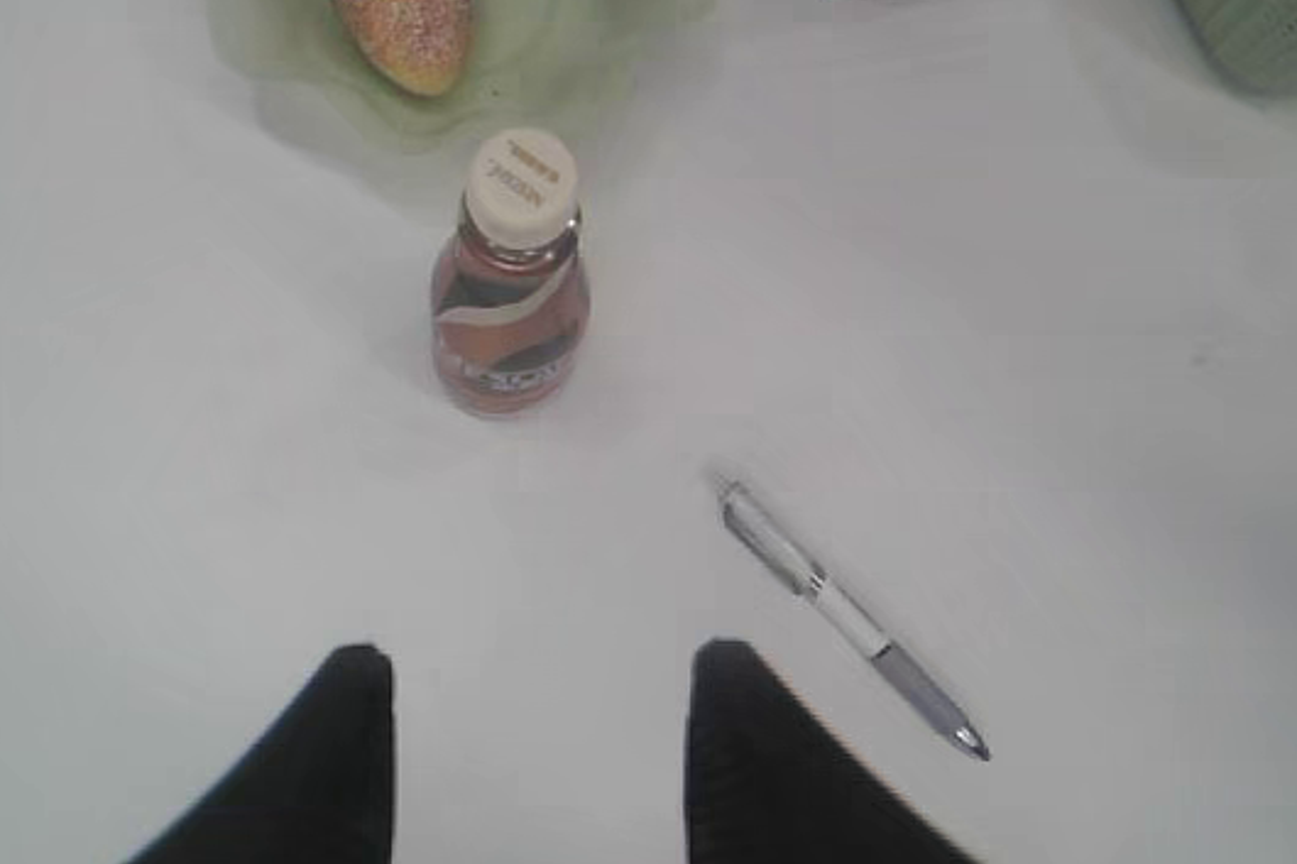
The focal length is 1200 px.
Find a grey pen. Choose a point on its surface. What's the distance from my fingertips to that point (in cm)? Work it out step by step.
Where the fingertips would meet: pixel (543, 730), depth ~ 12.0 cm
Grey pen: pixel (745, 515), depth ~ 47.6 cm
Forward = object depth - fingertip depth = 47.6 - 12.0 = 35.6 cm
Right of the fingertips ~ 8.7 cm
Down from the fingertips ~ 0.9 cm
Total distance = sqrt(forward**2 + right**2 + down**2) = sqrt(35.6**2 + 8.7**2 + 0.9**2) = 36.7 cm
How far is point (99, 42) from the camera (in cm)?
52.1
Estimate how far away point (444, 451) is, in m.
0.482
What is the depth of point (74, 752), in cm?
44.6
